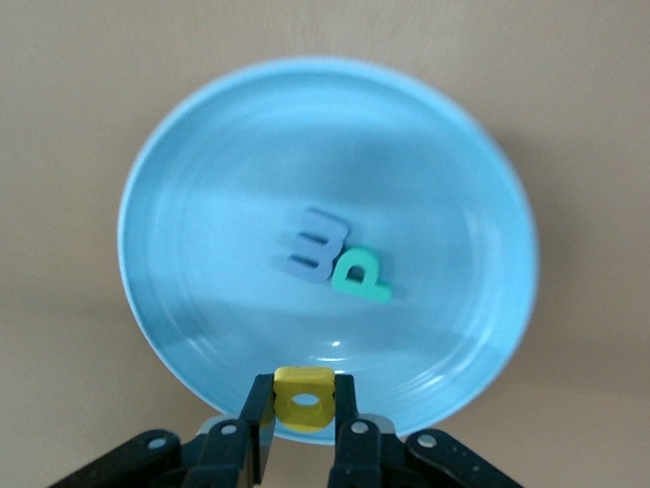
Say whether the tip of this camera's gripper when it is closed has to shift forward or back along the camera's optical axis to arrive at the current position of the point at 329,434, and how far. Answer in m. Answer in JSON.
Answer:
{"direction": "forward", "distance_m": 0.052}

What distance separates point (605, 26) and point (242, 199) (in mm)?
173

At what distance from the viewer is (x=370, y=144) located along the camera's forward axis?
17.7 cm

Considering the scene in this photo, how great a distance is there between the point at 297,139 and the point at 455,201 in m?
0.078

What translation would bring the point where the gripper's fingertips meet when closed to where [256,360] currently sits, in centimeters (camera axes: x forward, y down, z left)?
(6.1, 0.2, 3.1)

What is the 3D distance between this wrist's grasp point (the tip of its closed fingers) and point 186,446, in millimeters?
58

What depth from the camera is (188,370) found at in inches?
8.61

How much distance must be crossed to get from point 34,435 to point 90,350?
0.098 m

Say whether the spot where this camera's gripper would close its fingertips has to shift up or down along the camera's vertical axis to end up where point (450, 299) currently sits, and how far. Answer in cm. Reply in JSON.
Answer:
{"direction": "up", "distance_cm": 3.6}

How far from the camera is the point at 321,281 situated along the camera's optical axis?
0.202m

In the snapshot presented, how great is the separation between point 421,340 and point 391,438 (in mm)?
94

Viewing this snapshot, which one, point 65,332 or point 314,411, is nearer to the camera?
point 314,411

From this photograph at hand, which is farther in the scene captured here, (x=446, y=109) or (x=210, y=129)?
(x=210, y=129)

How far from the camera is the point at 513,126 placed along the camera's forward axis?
0.176m

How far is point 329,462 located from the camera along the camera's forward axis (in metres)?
0.259

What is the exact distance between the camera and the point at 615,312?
0.203 m

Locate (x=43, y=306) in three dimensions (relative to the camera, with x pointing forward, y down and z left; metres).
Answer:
(0.238, 0.035, 0.174)

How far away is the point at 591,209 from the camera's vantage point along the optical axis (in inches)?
7.32

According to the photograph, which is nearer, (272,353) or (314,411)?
(314,411)

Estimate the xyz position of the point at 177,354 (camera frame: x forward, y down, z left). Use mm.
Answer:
(216, 58, 83)

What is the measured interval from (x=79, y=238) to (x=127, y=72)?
0.096 metres

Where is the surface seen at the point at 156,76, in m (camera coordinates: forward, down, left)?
(0.183, -0.081, 0.080)

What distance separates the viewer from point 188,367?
21.9 centimetres

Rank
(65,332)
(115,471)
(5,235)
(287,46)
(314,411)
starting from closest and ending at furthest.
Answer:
(115,471) → (314,411) → (287,46) → (5,235) → (65,332)

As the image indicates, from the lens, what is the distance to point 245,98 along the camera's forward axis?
16.6 cm

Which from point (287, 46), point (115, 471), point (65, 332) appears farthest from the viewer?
point (65, 332)
